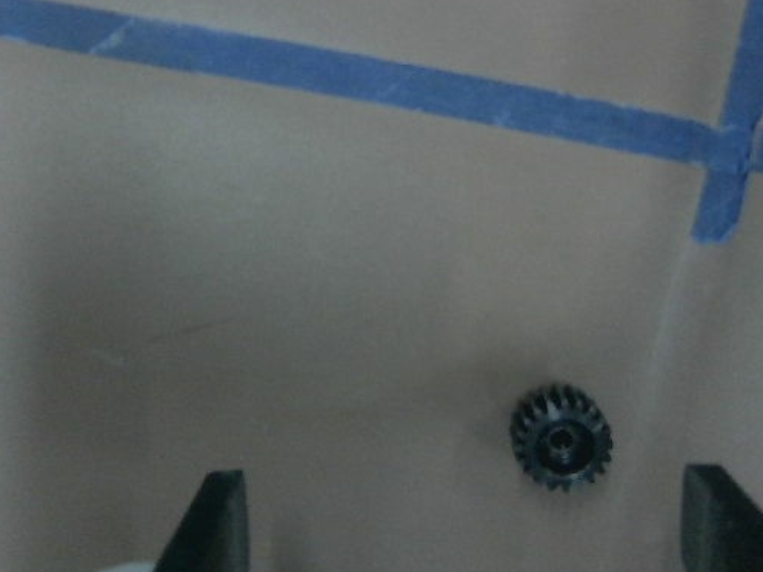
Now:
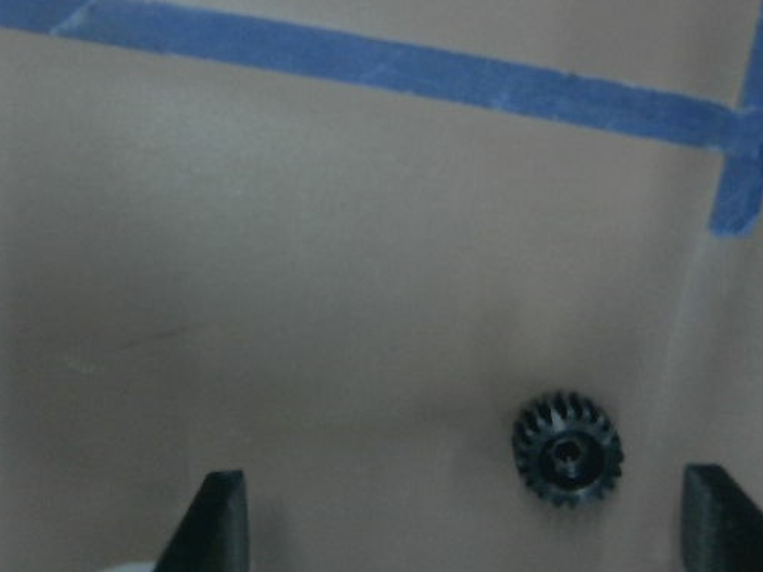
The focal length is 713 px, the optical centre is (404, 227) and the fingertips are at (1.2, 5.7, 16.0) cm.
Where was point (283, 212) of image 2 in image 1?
[301, 218]
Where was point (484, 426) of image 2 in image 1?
[484, 414]
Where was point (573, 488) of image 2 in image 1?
[566, 472]
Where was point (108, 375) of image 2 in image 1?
[135, 368]
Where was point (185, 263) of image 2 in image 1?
[209, 264]
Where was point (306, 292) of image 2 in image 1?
[321, 291]
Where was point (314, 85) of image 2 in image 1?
[332, 102]
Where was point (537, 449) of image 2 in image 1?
[534, 437]
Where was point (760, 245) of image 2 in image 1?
[739, 252]
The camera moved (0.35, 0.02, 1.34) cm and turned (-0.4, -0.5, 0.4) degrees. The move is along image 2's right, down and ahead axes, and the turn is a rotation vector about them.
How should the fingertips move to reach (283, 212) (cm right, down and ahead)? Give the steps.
Match in image 1: (301, 218)
Lens distortion: small
Corrected for the turn = (301, 218) rotated by (0.4, 0.5, -0.4) degrees = (307, 214)
Parallax in x = 307 - 283 = 24 px
Pixels from centre = 307 - 404 = -97 px
Depth = (focal length · move right - pixels from centre · move ahead) / parallax = (713 · 0.35 - (-97) · 1.34) / 24 = (249.55 - (-129.98)) / 24 = 379.53 / 24 = 15.8 cm
Right of the camera = (x - centre x) · depth / focal length = (283 - 404) · 15.8 / 713 = -2.7 cm
Down from the camera = (y - centre y) · depth / focal length = (212 - 227) · 15.8 / 713 = -0.3 cm
Offset = (right, down, depth) - fingertips = (-2.7, -0.3, 15.8) - (1.2, 5.7, 16.0) = (-3.9, -6.0, -0.2) cm
Is that point where the fingertips would close? no
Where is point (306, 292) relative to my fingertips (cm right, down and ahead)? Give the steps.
Match in image 1: (321, 291)
Lens distortion: small
Corrected for the turn = (321, 291) rotated by (0.4, 0.5, -0.4) degrees = (328, 286)
Parallax in x = 328 - 306 = 22 px
Pixels from centre = 328 - 404 = -76 px
Depth = (focal length · move right - pixels from centre · move ahead) / parallax = (713 · 0.35 - (-76) · 1.34) / 22 = (249.55 - (-101.84)) / 22 = 351.39 / 22 = 16.0 cm
Right of the camera = (x - centre x) · depth / focal length = (306 - 404) · 16.0 / 713 = -2.2 cm
Down from the camera = (y - centre y) · depth / focal length = (292 - 227) · 16.0 / 713 = 1.5 cm
Offset = (right, down, depth) - fingertips = (-2.2, 1.5, 16.0) - (1.2, 5.7, 16.0) = (-3.4, -4.2, 0.0) cm
Is that point where the fingertips would close? no
